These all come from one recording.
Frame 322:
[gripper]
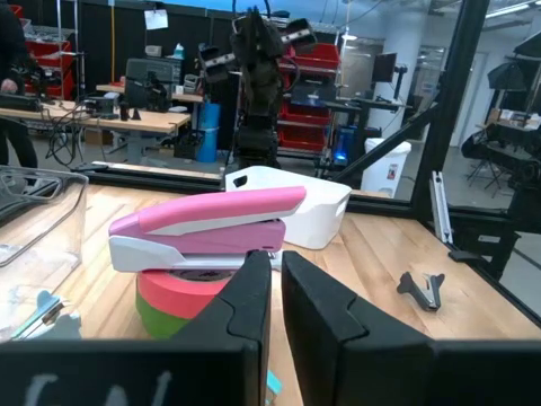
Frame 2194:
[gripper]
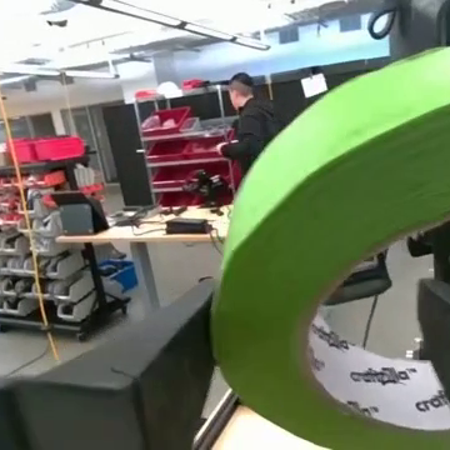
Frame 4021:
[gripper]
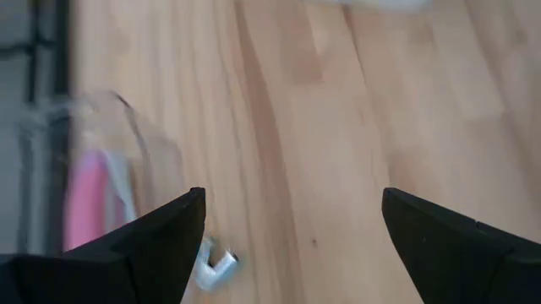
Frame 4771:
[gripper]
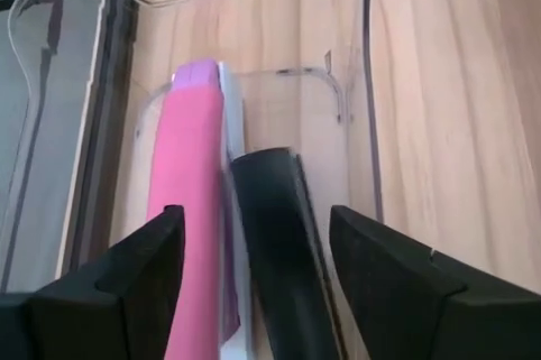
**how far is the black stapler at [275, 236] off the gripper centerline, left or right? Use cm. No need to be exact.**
Right: 1 centimetre

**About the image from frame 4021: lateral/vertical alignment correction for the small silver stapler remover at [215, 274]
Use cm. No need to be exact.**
Left: 7 centimetres and down: 16 centimetres

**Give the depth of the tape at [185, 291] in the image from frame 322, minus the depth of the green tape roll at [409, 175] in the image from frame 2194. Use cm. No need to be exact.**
24 centimetres

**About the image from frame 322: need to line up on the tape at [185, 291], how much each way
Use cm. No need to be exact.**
Left: 6 centimetres and down: 11 centimetres

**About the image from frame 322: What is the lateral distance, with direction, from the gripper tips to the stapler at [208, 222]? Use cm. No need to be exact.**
Left: 4 centimetres

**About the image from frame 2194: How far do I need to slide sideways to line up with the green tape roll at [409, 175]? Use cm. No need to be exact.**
Right: 1 centimetre

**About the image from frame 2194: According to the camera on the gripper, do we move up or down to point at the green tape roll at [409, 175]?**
Up

